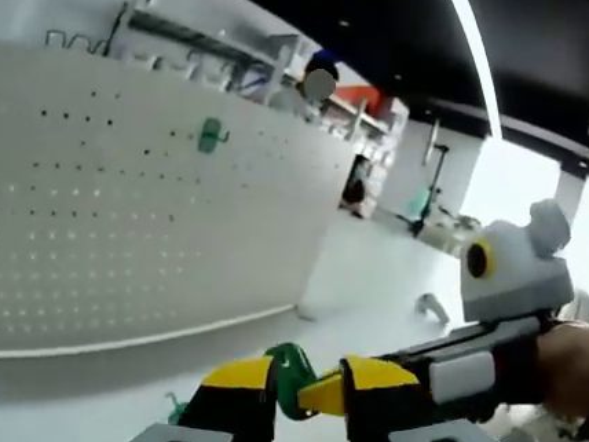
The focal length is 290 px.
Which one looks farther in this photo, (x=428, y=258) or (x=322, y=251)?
(x=428, y=258)

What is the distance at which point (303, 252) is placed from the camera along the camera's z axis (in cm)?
58.1

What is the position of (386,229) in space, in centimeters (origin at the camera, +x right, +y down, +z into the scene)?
(62.5, 5.7, 193.6)

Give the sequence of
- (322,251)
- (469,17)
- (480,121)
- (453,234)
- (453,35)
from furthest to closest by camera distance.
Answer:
(480,121)
(453,234)
(453,35)
(469,17)
(322,251)

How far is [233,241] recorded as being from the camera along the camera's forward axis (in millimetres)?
440

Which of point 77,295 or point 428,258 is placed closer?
point 77,295

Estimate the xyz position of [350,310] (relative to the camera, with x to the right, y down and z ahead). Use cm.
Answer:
(13.7, 22.2, 69.6)

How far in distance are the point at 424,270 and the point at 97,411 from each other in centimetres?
130.5

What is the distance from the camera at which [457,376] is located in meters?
0.102

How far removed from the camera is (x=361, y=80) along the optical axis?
4.225 m

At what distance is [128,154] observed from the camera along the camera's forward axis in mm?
280

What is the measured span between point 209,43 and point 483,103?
13.542 ft

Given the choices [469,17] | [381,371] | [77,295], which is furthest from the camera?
[469,17]

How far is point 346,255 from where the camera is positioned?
3.670 ft

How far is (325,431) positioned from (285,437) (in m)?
0.059

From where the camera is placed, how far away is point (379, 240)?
5.100 feet

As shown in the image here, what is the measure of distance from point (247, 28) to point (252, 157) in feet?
9.944

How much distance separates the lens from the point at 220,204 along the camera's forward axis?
398mm

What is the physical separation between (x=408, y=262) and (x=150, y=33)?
8.781ft

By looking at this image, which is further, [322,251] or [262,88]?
[262,88]

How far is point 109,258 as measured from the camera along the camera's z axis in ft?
0.998

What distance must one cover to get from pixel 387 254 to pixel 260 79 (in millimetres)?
2528

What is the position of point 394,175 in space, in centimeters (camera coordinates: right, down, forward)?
(182.4, -83.4, 510.8)
